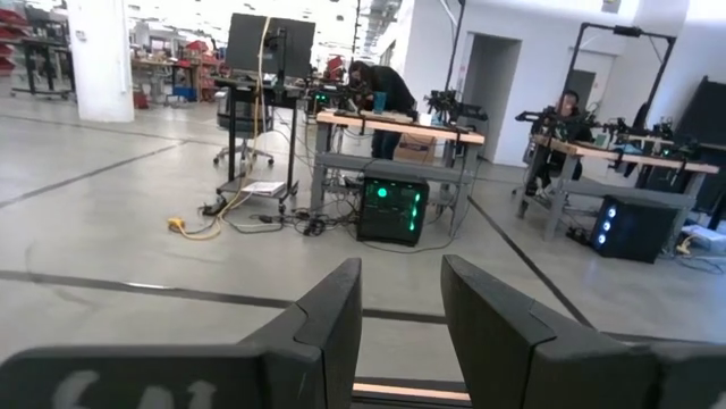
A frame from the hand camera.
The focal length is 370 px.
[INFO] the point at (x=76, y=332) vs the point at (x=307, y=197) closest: The point at (x=76, y=332)
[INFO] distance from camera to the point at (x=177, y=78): 575 cm
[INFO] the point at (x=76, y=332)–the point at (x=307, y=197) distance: 197 cm
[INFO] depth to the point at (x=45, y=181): 273 cm
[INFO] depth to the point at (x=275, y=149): 412 cm
